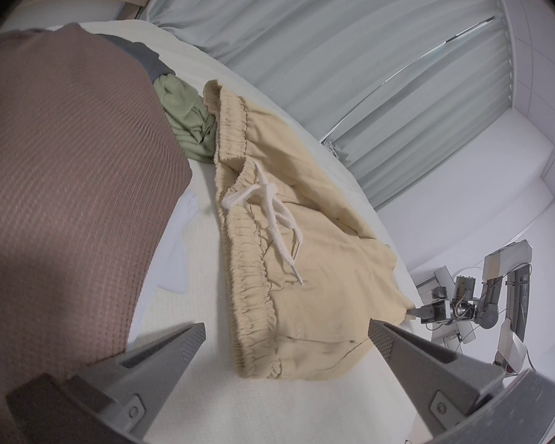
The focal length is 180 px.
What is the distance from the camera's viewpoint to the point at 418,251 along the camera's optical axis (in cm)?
174.6

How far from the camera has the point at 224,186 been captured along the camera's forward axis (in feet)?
0.531

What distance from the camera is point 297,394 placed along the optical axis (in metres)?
0.095

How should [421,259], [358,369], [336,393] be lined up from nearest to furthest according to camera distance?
[336,393] → [358,369] → [421,259]

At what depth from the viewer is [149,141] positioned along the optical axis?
0.102 metres

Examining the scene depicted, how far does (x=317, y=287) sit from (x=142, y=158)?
0.638 feet

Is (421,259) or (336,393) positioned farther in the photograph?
(421,259)

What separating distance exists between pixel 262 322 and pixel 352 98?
4.707 feet

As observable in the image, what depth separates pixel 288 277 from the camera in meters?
0.152

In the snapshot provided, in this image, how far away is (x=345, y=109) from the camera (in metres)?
1.110

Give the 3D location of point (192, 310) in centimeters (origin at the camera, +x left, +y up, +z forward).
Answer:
(5.3, -5.3, 9.3)

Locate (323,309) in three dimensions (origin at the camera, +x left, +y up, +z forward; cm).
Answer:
(-4.8, -9.0, 16.5)

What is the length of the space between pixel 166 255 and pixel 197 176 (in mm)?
98

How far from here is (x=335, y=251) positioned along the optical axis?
265 millimetres

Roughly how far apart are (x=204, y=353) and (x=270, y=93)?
4.143ft

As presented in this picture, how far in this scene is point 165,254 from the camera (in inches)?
3.73

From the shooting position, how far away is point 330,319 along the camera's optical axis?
0.160 m

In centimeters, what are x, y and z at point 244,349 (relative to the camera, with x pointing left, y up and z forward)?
(2.1, -7.7, 9.0)

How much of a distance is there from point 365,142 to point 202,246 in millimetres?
1608

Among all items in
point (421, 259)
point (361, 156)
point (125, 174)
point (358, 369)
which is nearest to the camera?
point (125, 174)

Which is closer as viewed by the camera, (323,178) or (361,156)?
(323,178)

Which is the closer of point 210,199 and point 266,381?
point 266,381

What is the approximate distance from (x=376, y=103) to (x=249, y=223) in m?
1.481
